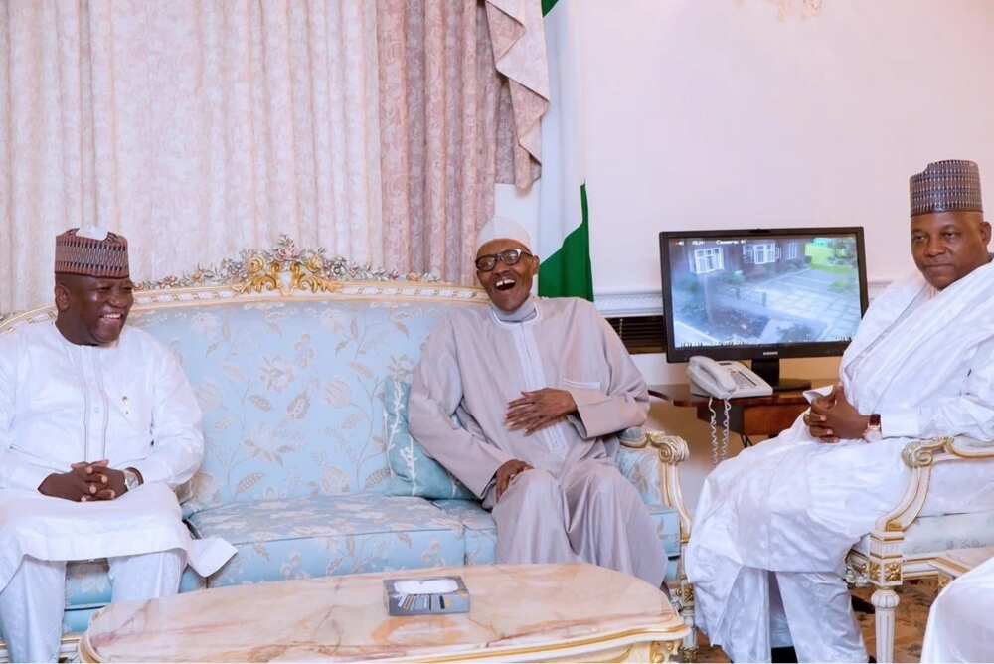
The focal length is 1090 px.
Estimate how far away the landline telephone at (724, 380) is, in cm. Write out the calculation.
Edge pixels: (687, 374), (773, 388)
Physical size across the line of sight ≈ 34.8 cm
Size in pixels = sqrt((773 - 687)^2 + (388 - 374)^2) = 87 px
Depth = focal length * physical size / size in pixels = 1090 * 34.8 / 87 = 436.0 cm
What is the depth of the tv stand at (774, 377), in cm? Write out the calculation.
Edge pixels: (753, 358), (798, 390)
Physical size across the line of sight ≈ 23.8 cm
Size in pixels = sqrt((798 - 753)^2 + (390 - 358)^2) = 55 px
Depth = focal length * physical size / size in pixels = 1090 * 23.8 / 55 = 471.7 cm
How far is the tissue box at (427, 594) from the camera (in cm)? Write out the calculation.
Edge pixels: (385, 598), (469, 593)
Physical size across the line of sight ≈ 18.1 cm
Size in pixels = sqrt((469 - 385)^2 + (598 - 593)^2) = 84 px
Depth = focal length * physical size / size in pixels = 1090 * 18.1 / 84 = 234.9 cm
